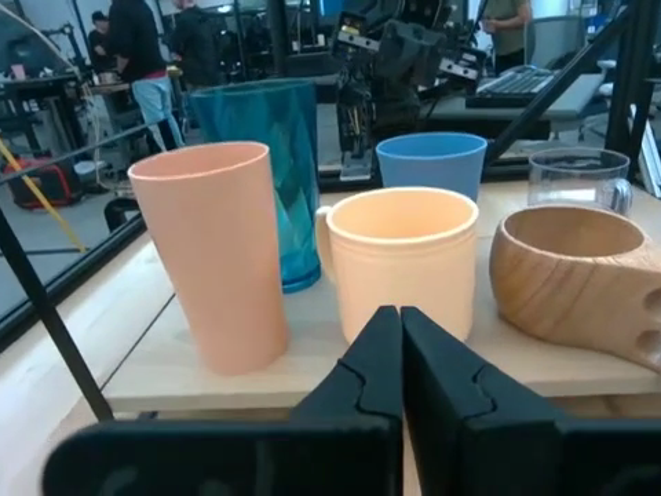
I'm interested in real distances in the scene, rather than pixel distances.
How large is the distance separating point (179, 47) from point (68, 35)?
3.221 ft

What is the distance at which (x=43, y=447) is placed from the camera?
11.90 inches

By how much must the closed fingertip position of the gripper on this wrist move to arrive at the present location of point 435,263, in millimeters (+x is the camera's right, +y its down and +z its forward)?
(35, -12, 110)

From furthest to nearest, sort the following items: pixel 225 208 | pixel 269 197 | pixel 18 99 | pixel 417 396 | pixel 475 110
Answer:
pixel 18 99 → pixel 475 110 → pixel 269 197 → pixel 225 208 → pixel 417 396

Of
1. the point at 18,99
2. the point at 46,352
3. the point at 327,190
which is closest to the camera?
the point at 46,352

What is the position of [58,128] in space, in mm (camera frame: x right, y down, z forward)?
(-2350, -1032, 4003)

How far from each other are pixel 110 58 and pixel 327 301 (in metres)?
4.337

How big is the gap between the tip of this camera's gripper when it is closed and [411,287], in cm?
11.7

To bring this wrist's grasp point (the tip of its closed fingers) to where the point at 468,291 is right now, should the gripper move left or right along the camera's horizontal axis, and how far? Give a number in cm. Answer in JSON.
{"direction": "right", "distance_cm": 6.0}

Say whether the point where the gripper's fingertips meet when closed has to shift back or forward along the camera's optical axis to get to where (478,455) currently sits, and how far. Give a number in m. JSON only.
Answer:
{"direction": "back", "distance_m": 0.055}

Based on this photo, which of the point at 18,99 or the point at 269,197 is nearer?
the point at 269,197

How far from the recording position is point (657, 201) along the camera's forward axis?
22.03 inches

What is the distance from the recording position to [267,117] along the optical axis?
0.299 meters

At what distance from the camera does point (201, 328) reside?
10.42 inches

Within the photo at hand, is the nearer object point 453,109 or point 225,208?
point 225,208

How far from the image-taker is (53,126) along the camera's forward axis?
3989 millimetres

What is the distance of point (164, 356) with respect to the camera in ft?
1.000

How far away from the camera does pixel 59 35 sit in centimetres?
409.0

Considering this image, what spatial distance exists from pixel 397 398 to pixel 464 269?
0.181 metres

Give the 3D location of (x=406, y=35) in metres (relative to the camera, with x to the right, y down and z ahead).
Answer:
(0.085, -0.235, 0.488)

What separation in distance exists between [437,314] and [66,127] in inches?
180.68

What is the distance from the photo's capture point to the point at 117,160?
4.604m

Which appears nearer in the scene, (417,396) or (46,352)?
(417,396)

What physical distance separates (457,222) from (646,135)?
0.538 m

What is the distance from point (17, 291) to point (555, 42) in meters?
3.461

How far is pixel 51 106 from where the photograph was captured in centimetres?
392.6

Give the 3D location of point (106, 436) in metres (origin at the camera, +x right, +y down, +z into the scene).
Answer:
(-0.018, 0.015, 0.036)
